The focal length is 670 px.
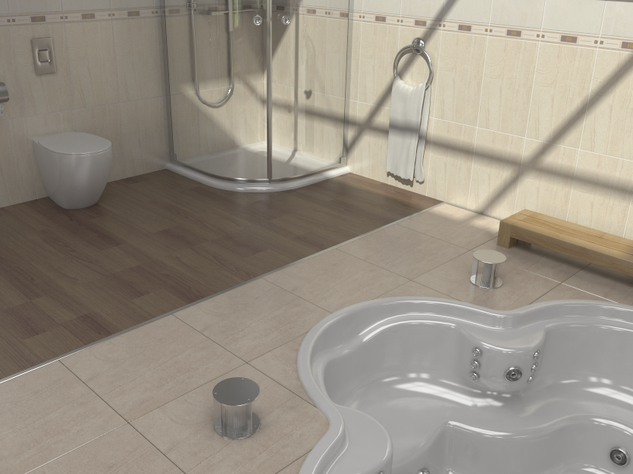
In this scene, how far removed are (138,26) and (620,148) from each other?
2882 mm

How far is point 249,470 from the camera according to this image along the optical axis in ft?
6.54

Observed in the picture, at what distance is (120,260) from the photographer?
129 inches

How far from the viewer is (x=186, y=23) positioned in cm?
410

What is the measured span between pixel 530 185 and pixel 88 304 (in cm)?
239

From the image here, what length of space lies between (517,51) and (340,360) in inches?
76.1

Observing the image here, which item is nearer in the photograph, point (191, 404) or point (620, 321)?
point (191, 404)

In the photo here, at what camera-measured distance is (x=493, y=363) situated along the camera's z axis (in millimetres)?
2767

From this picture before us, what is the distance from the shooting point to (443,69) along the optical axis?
391 cm

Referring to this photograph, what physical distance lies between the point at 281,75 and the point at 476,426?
7.59ft

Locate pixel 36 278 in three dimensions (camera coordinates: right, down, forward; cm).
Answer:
(-129, 19, 309)

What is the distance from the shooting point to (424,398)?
2969mm

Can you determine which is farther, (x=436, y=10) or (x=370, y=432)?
(x=436, y=10)

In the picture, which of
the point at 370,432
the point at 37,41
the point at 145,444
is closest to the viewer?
the point at 145,444

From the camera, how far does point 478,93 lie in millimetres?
3789

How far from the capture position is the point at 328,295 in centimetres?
301

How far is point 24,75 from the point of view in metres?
3.77

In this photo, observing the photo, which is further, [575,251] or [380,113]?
[380,113]

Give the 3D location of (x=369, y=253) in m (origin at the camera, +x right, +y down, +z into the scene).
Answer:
(0.27, 0.08, 3.43)

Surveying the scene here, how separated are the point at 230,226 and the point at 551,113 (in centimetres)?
181

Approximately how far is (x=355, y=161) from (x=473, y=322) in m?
1.95

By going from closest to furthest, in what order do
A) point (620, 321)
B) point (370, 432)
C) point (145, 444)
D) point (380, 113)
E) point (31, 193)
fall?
point (145, 444) → point (370, 432) → point (620, 321) → point (31, 193) → point (380, 113)

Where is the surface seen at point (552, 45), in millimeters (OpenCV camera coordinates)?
(1196, -975, 3420)
